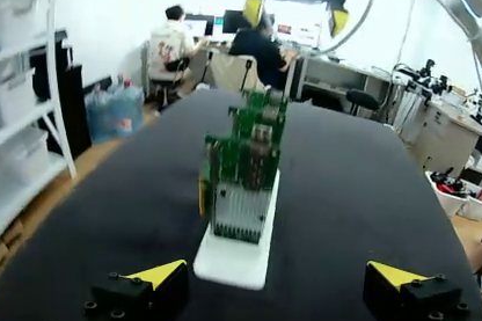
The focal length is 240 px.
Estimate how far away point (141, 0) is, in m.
1.88
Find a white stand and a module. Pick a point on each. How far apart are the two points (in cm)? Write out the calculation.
White stand: pixel (229, 262), depth ~ 26.3 cm
Module: pixel (242, 161), depth ~ 19.9 cm
Offset in the image plane ~ 11.3 cm
Depth offset = 26.3 - 19.9 = 6.4 cm
Distance = sqrt(offset in the image plane**2 + depth offset**2) = sqrt(11.3**2 + 6.4**2) = 13.0 cm
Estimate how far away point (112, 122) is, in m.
1.70
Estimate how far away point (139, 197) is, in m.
0.32
